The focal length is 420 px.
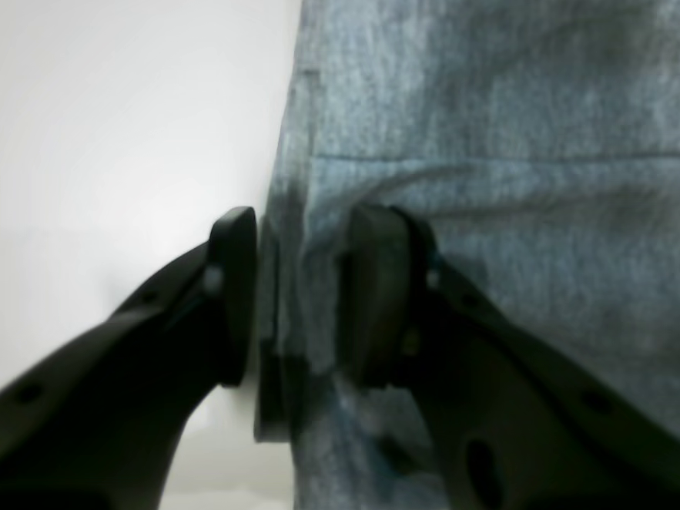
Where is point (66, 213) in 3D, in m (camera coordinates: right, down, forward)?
(-0.088, -0.013, 0.129)

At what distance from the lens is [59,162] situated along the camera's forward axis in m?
0.127

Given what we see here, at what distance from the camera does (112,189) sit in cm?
13.0

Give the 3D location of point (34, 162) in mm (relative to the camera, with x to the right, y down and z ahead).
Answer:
(-96, -29, 126)

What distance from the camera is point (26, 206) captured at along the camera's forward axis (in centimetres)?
12.8

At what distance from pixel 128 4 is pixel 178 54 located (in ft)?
0.065

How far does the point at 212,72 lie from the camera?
0.126 m

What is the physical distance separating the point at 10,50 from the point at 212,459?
0.148m

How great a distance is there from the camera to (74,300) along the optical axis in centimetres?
13.3

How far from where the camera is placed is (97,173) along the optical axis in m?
0.129

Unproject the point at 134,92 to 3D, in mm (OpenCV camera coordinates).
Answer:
(-64, -50, 126)

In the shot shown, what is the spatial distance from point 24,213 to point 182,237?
0.050 meters

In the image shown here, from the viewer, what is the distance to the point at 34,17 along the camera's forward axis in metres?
0.120

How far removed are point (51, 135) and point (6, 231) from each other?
0.112 feet

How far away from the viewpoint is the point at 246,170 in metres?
0.127

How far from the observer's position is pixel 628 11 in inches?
5.53

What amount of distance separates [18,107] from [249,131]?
0.236 feet

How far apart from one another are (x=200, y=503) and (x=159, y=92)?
14.4cm
